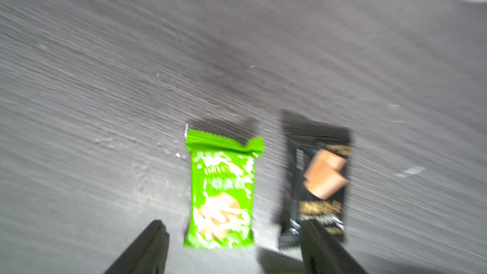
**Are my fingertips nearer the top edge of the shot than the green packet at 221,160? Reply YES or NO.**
NO

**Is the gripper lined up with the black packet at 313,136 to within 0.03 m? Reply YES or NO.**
NO

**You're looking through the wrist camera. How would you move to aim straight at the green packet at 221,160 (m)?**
left: 0.004 m, up: 0.003 m

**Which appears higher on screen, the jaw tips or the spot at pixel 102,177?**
the spot at pixel 102,177

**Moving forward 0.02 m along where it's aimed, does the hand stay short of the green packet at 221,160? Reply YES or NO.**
YES

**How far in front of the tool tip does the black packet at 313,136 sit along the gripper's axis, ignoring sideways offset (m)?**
roughly 0.065 m

